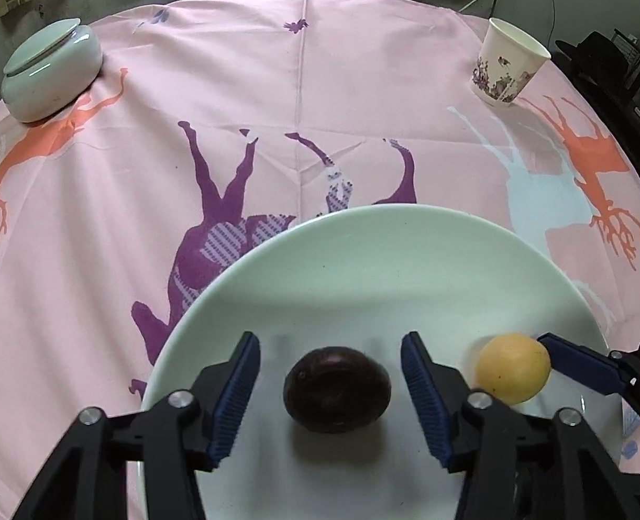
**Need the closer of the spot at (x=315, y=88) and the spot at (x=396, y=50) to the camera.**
The spot at (x=315, y=88), by the look of it.

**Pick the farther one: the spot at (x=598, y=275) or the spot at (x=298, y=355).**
That's the spot at (x=598, y=275).

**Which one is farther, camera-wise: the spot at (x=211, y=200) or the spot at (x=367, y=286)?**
It's the spot at (x=211, y=200).

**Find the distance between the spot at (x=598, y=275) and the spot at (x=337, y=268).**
Close to 8in.

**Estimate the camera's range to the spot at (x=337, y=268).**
That's 6in.

